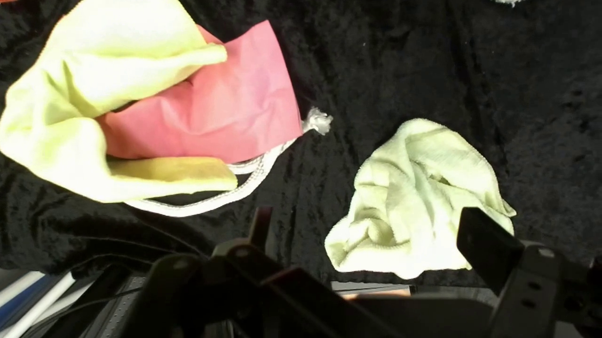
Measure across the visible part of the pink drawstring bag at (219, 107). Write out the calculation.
Real size ≈ 17.5 cm
Edge pixels: (117, 156), (288, 75)
Size in the image = sqrt((288 - 117)^2 + (156 - 75)^2) = 189 px
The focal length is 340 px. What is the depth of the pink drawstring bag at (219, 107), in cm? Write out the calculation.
Distance from the camera = focal length * real size / size in the image = 340 * 17.5 / 189 = 31.5 cm
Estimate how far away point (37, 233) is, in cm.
48.0
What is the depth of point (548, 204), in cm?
36.1
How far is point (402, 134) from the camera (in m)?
0.323
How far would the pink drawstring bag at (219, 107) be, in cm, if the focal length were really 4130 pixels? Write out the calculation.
Distance from the camera = focal length * real size / size in the image = 4130 * 17.5 / 189 = 382.4 cm
